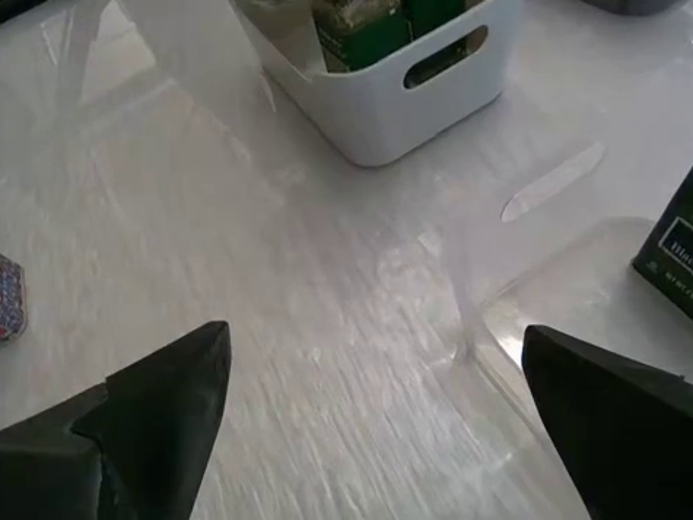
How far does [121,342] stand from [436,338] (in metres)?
0.187

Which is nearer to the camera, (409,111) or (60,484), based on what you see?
(60,484)

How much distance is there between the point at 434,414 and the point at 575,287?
3.89 inches

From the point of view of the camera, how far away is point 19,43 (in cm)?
52.7

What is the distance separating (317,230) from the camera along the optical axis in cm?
30.0

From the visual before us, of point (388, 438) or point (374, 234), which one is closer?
point (388, 438)

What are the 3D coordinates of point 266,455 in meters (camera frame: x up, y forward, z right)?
(-0.096, 0.232, -0.040)

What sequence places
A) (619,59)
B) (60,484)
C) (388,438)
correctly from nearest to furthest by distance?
(60,484) → (388,438) → (619,59)

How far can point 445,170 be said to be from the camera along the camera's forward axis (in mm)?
304

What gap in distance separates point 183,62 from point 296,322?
0.303 metres

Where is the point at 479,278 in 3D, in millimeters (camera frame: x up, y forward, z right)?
(-10, 260, 72)

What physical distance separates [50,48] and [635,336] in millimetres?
600

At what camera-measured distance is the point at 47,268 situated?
329mm

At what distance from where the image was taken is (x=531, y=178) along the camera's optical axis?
287 millimetres

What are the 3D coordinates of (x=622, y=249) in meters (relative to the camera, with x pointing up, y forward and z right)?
(0.006, 0.252, 0.145)

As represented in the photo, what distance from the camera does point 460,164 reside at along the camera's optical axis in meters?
0.305

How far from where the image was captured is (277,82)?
382mm

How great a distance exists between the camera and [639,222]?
10.16 inches

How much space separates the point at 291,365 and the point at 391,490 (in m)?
0.080

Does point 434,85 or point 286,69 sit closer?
point 434,85

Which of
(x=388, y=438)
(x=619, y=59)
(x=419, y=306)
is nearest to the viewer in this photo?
(x=388, y=438)

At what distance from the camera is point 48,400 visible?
0.890 ft

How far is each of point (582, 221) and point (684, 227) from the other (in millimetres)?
70
